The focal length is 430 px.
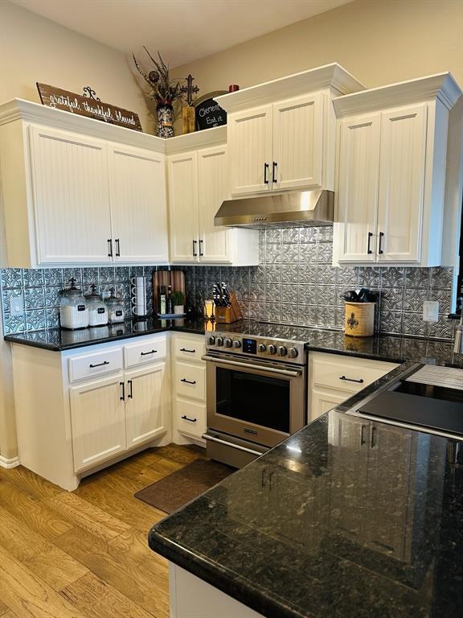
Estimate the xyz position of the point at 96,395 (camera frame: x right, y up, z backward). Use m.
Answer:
(-0.92, -0.59, -2.94)

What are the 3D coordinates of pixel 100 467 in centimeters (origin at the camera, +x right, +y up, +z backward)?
(-94, -113, -308)

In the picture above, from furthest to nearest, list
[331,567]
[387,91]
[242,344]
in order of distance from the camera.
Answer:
[242,344]
[387,91]
[331,567]

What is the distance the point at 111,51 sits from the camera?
3553mm

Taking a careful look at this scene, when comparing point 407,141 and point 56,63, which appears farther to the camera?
point 56,63

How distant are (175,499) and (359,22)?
3336 mm

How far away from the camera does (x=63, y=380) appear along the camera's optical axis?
273 cm

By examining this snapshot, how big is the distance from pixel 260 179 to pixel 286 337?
1072 millimetres

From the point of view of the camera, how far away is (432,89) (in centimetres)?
233

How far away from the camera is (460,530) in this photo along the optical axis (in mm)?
864

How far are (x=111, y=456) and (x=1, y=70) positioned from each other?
2.74 m

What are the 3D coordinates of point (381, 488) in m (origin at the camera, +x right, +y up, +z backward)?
(0.36, -0.43, -1.03)

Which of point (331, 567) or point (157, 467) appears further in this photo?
point (157, 467)

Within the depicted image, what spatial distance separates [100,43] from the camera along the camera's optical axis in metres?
3.46

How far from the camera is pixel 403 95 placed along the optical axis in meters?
2.43

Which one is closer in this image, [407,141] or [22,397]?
[407,141]

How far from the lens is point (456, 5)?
99.1 inches

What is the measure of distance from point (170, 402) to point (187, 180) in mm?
1805

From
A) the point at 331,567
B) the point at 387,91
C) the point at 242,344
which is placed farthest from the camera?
the point at 242,344

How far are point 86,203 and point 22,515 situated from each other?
81.1 inches

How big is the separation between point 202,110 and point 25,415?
8.94ft

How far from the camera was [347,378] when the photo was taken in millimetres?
2533

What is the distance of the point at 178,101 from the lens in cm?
396
